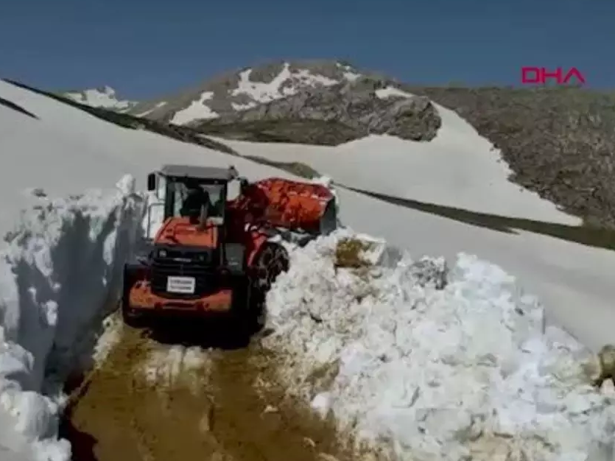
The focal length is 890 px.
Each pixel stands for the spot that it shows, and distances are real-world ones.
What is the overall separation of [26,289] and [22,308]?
0.72m

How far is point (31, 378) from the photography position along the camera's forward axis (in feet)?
32.6

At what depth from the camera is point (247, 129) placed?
7500cm

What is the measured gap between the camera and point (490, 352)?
1058cm

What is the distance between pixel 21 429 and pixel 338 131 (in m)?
63.8

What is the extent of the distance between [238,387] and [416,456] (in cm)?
349

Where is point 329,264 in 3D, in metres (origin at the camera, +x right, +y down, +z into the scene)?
(0.38, 0.59, 15.31)

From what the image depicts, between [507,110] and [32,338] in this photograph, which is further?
[507,110]

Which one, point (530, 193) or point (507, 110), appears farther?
point (507, 110)

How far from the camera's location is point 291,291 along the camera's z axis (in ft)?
49.0

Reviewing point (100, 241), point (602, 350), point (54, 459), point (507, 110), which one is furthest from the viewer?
point (507, 110)

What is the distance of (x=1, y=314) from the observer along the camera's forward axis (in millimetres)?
10889

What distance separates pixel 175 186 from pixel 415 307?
5220mm

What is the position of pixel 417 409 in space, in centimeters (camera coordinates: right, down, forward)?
(123, 201, 1009)

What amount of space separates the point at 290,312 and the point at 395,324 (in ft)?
9.15

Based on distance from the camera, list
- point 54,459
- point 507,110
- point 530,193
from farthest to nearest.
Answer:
point 507,110, point 530,193, point 54,459

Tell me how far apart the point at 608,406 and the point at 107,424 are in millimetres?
5743

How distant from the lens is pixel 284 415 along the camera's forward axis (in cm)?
1150

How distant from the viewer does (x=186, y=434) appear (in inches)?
419

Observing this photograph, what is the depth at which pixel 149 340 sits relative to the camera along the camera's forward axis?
46.1 ft

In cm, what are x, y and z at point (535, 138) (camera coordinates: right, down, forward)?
(1733, -697, 6847)

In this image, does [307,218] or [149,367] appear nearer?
[149,367]

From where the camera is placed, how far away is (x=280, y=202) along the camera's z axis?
18.1 m
